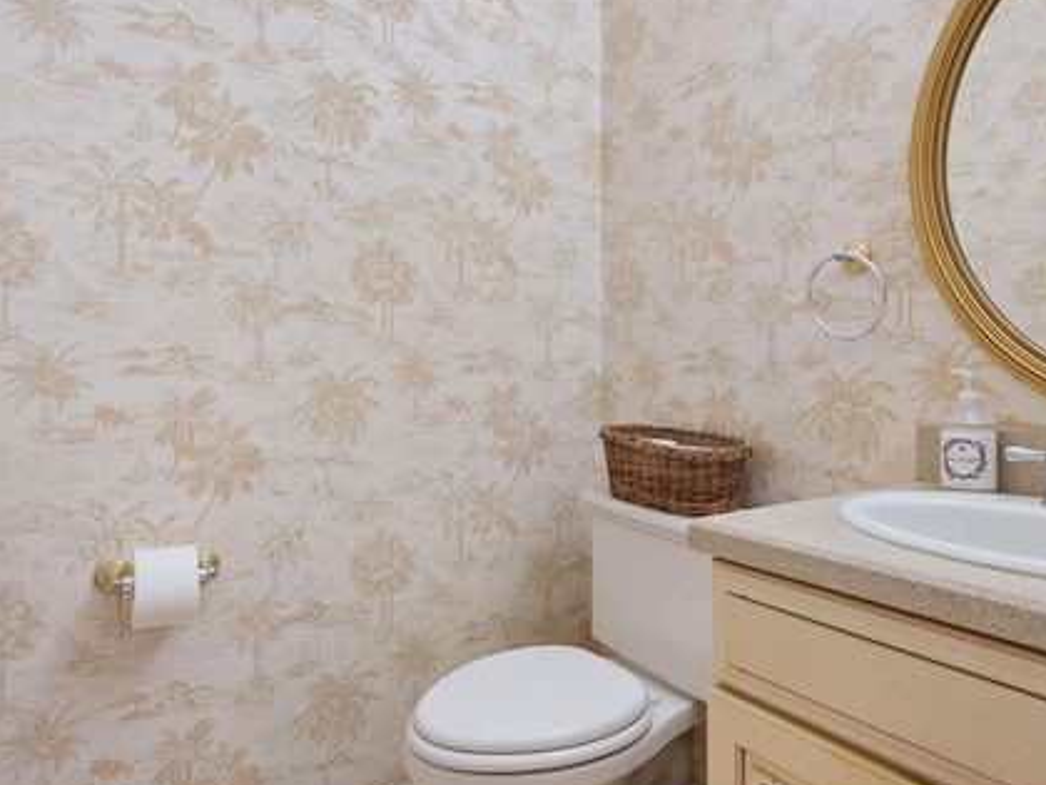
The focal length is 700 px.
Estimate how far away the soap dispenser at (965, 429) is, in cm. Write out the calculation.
Edge pixels: (968, 367), (968, 490)
Actual size ≈ 18.7 cm
Apparent size = 490 - 367 = 123 px
Depth = focal length · actual size / apparent size = 700 · 18.7 / 123 = 106.4 cm
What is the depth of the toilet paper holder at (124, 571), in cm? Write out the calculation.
Edge pixels: (91, 580), (221, 564)
Actual size ≈ 23.7 cm
Apparent size = √((221 - 91)² + (580 - 564)²) = 131 px
Depth = focal length · actual size / apparent size = 700 · 23.7 / 131 = 126.6 cm
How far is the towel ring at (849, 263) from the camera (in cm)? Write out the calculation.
Edge pixels: (852, 240), (852, 341)
Actual size ≈ 18.6 cm
Apparent size = 341 - 240 = 101 px
Depth = focal length · actual size / apparent size = 700 · 18.6 / 101 = 128.9 cm
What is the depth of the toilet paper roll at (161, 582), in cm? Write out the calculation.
Edge pixels: (166, 546), (165, 627)
Actual size ≈ 14.4 cm
Apparent size = √((166 - 165)² + (627 - 546)²) = 81 px
Depth = focal length · actual size / apparent size = 700 · 14.4 / 81 = 124.4 cm
